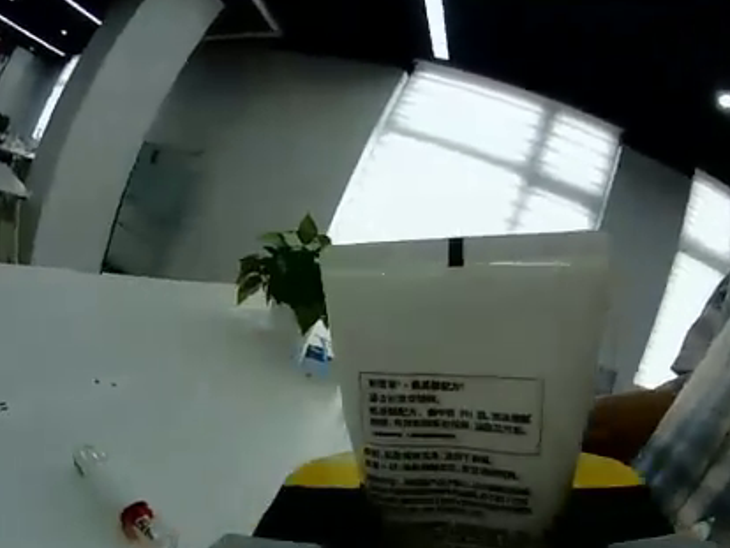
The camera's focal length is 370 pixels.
Q1. Estimate the camera's range to the small blue-and-white bottle at (312, 349).
[A] 0.65 m
[B] 1.52 m
[C] 0.99 m
A1. C

Q2. Estimate how far from the lens the white squeeze tube at (462, 383) is.
[A] 0.14 m
[B] 0.06 m
A2. B

Q3. Which has the lower depth value, the point at (383, 152) or the potted plant at (290, 277)?
[A] the potted plant at (290, 277)
[B] the point at (383, 152)
A3. A

Q4. Do you think the point at (265, 192) or the point at (729, 78) is closer to the camera?
[A] the point at (265, 192)
[B] the point at (729, 78)
A4. B

Q5. Depth reading at the point at (612, 340)?
[A] 2.06 m
[B] 3.41 m
A5. A

Q6. Estimate the distance from the camera to the point at (383, 198).
[A] 0.35 m
[B] 2.59 m
[C] 0.68 m
[D] 1.32 m
A6. B

